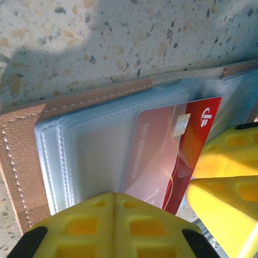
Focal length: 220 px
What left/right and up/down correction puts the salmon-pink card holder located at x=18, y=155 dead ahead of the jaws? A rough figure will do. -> 3cm left, then 3cm up
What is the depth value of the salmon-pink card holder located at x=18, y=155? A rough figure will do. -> 7cm
